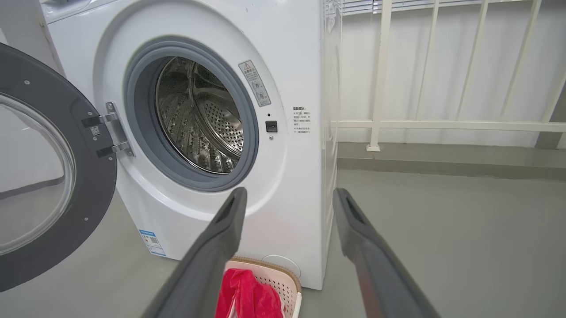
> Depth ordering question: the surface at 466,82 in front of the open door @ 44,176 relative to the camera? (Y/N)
N
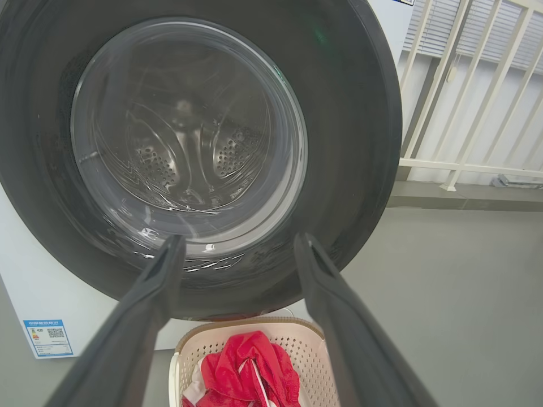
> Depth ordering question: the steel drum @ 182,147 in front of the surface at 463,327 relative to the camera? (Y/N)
Y
